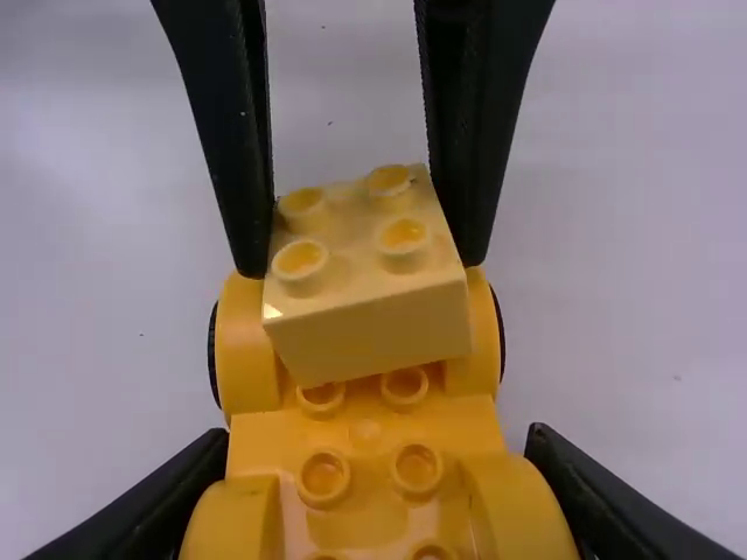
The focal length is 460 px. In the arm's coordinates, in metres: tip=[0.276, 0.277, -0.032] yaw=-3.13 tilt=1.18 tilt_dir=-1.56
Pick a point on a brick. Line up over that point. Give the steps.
Brick: at (364, 281)
Going straight down, the gripper lands at: (378, 453)
Error right in the picture: about -0.002 m
Error up in the picture: about 0.012 m
Picture right, in the arm's axes = (cos(yaw), sin(yaw)) = (cos(-3.13), sin(-3.13)) = (-1.000, -0.012)
Picture up, in the arm's axes = (-sin(yaw), cos(yaw)) = (0.012, -1.000)
Move = error right * picture right + error up * picture up = -0.002 * (-1.000, -0.012) + 0.012 * (0.012, -1.000) = (0.002, -0.012) m
New position = tip + move = (0.276, 0.277) + (0.002, -0.012) = (0.278, 0.265) m
Distance to move = sqrt(0.002^2 + (-0.012)^2) = 0.012 m
Lined up before moving (within 0.02 m)? 0.012 < 0.02, so yes
